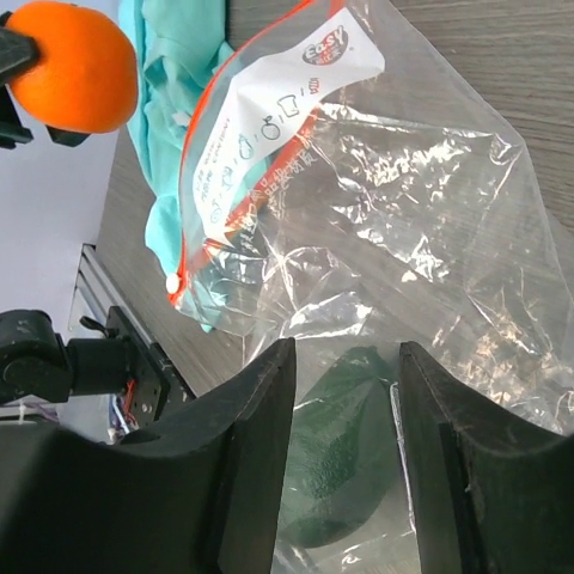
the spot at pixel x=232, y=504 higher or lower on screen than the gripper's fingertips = Lower.
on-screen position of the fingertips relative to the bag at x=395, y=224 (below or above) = Below.
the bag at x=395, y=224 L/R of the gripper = Right.
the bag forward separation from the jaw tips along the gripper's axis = 9 cm.
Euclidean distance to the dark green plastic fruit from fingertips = 10 cm.
